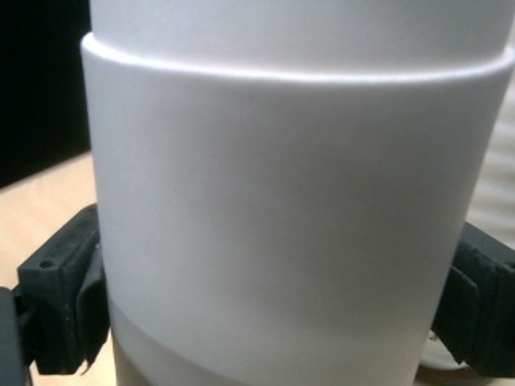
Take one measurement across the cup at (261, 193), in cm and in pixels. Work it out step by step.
Actual size ≈ 5.9 cm
Edges: (97, 193), (472, 193)
Size in the image = 472 − 97 = 375 px
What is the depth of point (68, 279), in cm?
6.5
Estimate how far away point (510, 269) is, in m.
0.065
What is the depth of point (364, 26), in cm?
3.8
